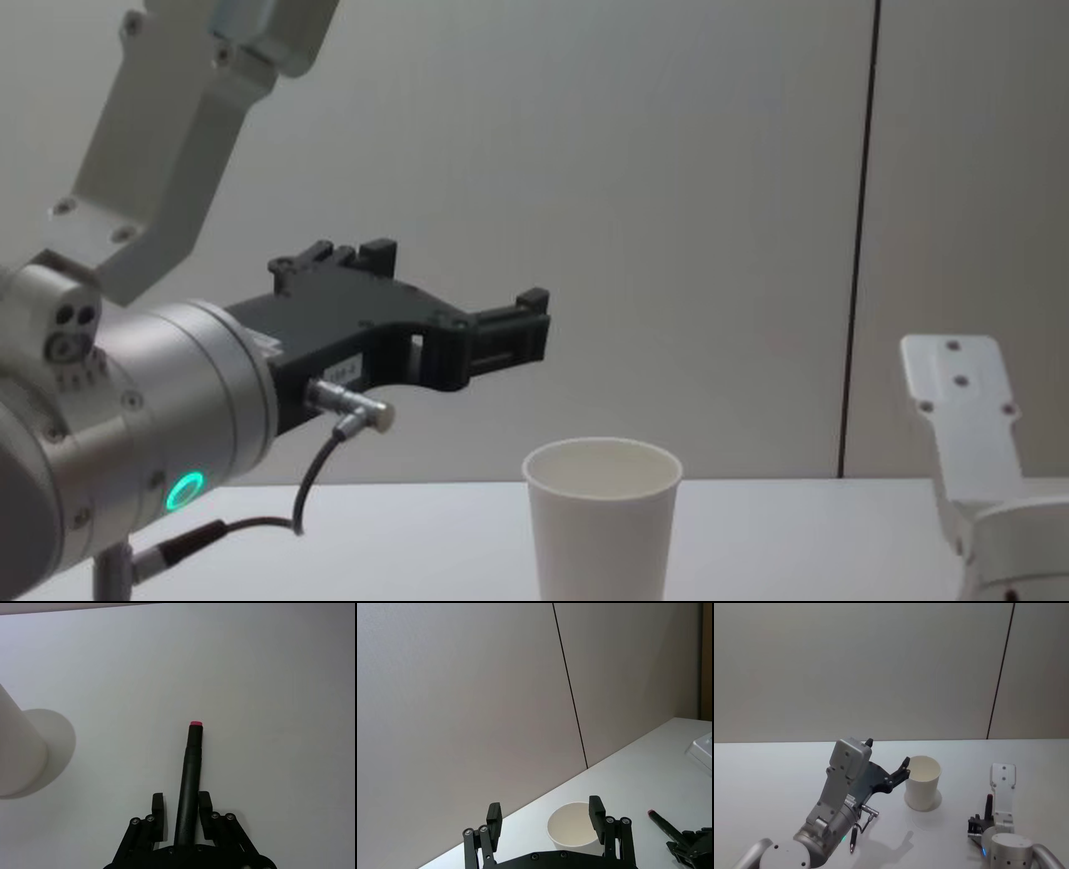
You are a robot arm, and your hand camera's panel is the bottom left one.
Does the pen @ (x=189, y=775) lie farther from the camera than the table @ (x=266, y=669)? Return JSON. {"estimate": false}
Does the point at (x=159, y=663) lie farther from the camera than the point at (x=144, y=723)? Return JSON. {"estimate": true}
Does the point at (x=282, y=846) lie farther from the camera than the point at (x=262, y=720)? Return JSON. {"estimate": false}
Does the point at (x=191, y=780) lie farther from the camera than the point at (x=175, y=715)? Return JSON. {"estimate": false}
If I'm looking through this camera, how far away is the point at (x=91, y=774)? Measure in centimetres. Return JSON. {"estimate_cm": 21.0}
